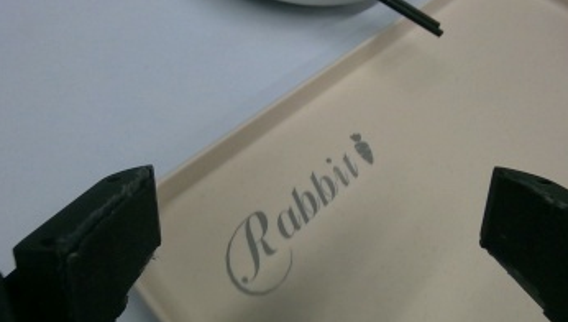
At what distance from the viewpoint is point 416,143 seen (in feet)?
0.668

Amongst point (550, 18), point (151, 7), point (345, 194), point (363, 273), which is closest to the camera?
point (363, 273)

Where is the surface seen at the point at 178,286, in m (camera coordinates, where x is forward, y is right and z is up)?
(0.151, -0.045, -0.053)

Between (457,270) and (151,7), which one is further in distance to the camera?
(151,7)

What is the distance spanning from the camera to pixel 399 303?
15.6 cm

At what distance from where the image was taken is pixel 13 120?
189 mm

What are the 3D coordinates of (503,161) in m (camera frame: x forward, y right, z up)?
(0.202, 0.126, 0.000)

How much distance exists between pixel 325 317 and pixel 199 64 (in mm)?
161

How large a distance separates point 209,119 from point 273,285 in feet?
0.319

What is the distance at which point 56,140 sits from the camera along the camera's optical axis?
0.185 meters

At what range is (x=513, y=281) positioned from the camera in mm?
165

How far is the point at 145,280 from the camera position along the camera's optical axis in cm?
14.7

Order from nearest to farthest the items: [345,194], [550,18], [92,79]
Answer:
[345,194] → [92,79] → [550,18]

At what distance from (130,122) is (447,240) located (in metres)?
0.176

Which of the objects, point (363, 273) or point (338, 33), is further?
point (338, 33)

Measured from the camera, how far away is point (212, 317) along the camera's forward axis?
146 millimetres

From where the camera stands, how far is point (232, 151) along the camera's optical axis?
7.29 inches

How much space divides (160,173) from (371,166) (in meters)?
0.111

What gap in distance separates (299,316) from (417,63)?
18.1 cm

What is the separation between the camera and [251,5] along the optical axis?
0.845 feet

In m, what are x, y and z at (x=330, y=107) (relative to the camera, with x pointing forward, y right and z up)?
(0.212, 0.028, 0.032)

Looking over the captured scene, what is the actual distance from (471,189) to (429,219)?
0.110 ft

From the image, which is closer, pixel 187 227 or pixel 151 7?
pixel 187 227
